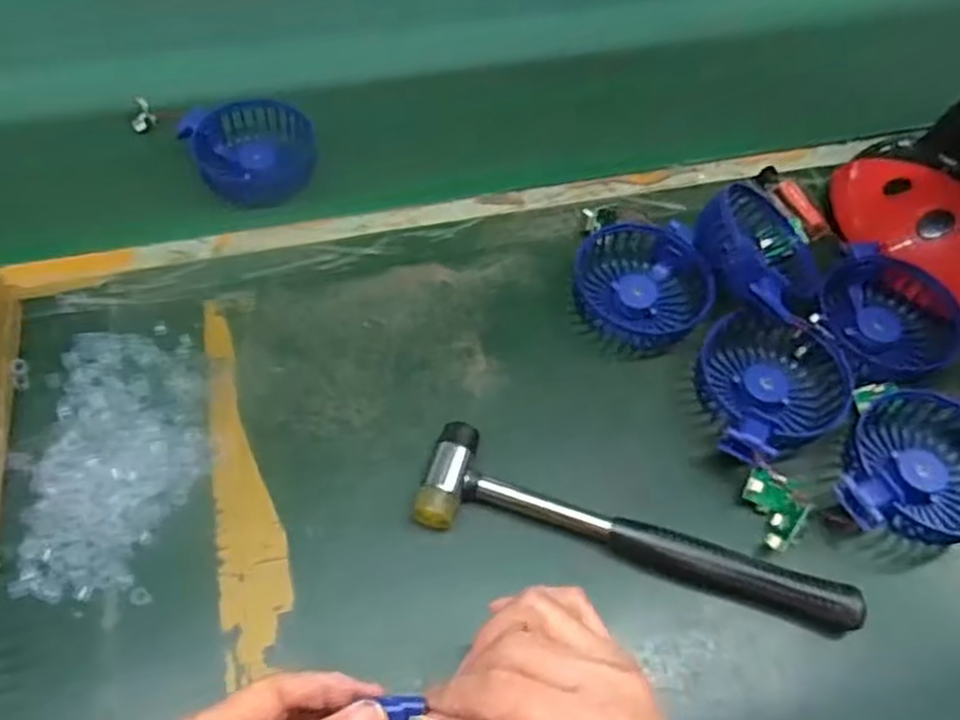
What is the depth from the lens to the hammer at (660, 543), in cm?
42.8
